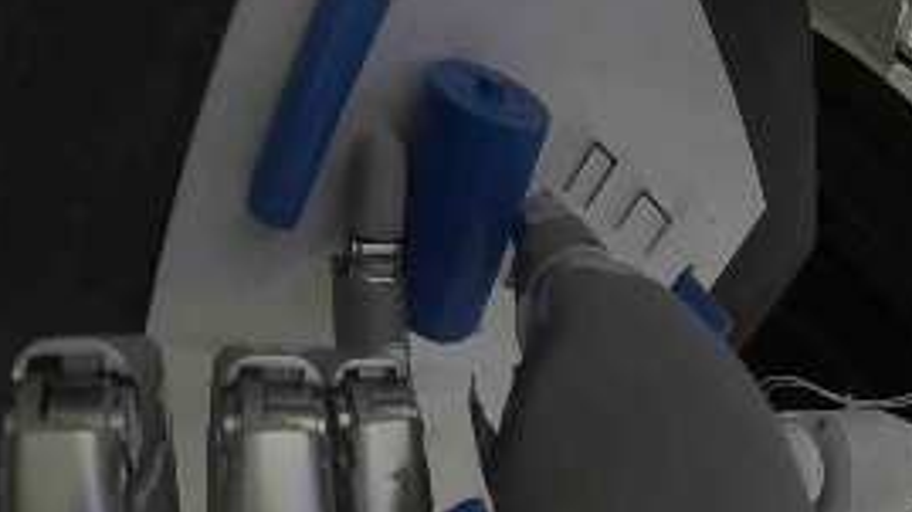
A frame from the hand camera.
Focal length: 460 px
Measure the width of the blue cylinder @ [479, 137] from the image. The width of the blue cylinder @ [479, 137] is 2.8cm.
